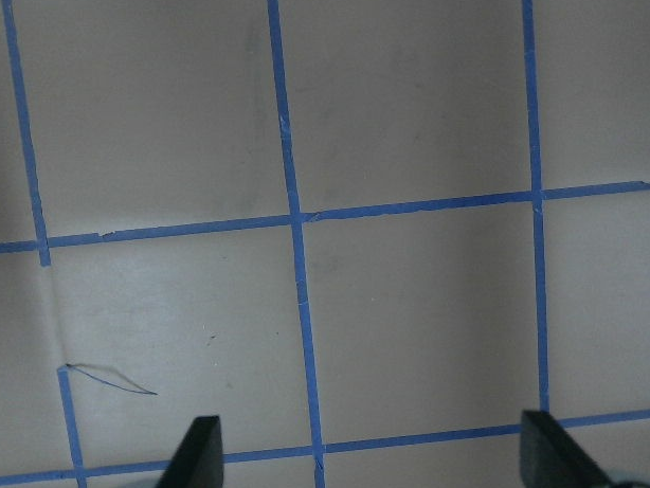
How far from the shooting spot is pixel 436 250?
486 millimetres

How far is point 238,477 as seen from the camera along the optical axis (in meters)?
0.511

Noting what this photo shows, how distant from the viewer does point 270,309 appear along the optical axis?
0.490m

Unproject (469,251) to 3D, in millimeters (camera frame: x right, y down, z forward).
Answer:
(143, 7, 487)

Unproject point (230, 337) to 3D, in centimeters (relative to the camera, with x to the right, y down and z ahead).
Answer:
(-9.5, 9.3, 49.3)

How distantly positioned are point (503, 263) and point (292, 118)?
0.824 feet

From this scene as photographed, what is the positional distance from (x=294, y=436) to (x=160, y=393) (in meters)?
0.144

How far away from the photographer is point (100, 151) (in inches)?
18.50

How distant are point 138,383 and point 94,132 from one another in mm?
249

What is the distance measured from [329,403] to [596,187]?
0.342 m

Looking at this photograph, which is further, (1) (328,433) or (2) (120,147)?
(1) (328,433)

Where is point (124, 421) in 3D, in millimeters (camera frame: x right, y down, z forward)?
(-204, 181, 502)

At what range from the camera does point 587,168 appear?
479 mm

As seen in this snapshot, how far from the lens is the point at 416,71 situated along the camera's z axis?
0.465 meters

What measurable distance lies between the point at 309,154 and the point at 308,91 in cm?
5.8

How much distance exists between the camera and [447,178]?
0.478 m

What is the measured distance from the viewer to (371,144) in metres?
0.473

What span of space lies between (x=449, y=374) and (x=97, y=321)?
0.356 m

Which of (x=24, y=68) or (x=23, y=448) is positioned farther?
(x=23, y=448)

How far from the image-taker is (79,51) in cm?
45.9
